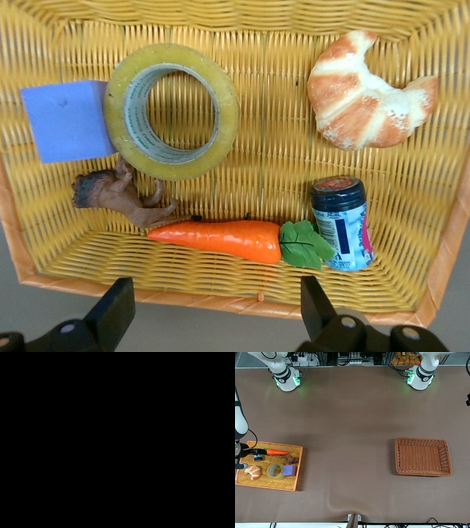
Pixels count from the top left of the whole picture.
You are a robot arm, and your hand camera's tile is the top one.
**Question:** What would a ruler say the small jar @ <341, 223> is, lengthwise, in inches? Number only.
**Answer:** 3.4

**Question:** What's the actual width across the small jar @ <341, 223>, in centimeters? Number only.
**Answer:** 4.1

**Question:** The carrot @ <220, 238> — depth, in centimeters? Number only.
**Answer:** 28.5

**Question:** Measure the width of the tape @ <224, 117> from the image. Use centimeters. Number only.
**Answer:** 11.1

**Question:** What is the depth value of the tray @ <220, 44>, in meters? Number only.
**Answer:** 0.259

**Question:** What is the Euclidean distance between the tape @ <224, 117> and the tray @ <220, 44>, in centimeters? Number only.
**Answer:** 7.9

